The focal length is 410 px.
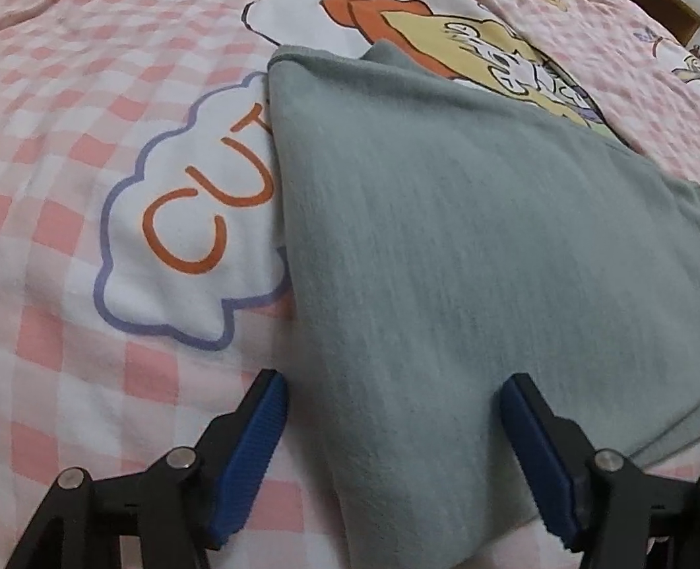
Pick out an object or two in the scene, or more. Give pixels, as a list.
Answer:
- pink checked bed (12, 153)

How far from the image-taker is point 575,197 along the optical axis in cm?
15.3

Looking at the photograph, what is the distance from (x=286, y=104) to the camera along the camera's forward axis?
138mm

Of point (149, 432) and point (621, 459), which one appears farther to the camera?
point (149, 432)

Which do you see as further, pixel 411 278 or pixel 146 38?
pixel 146 38

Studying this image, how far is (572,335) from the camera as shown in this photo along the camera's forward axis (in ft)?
0.394

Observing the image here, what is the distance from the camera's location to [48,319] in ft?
0.306

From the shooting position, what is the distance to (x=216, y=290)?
10.9 centimetres

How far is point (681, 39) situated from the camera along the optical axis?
1299 millimetres

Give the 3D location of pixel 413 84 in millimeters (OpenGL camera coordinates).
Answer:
(26, 86, -157)

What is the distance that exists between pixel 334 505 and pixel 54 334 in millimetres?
92

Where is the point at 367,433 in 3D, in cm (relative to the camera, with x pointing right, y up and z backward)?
(0.4, -3.5, -9.2)

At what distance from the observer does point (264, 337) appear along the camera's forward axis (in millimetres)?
109

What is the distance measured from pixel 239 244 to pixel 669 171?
339 mm

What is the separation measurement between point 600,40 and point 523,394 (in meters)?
0.614

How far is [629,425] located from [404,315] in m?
0.096

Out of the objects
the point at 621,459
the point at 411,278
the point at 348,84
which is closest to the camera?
the point at 621,459

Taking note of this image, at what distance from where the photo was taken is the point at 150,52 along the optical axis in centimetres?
17.1
